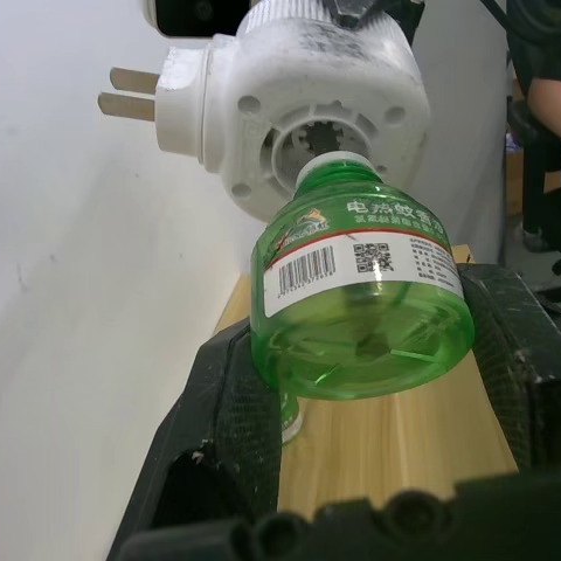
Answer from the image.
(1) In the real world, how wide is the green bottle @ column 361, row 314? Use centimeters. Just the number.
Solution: 3.8
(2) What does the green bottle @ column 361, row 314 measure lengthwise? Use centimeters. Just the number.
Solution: 5.4
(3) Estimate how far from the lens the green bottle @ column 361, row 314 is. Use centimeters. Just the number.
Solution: 7.4
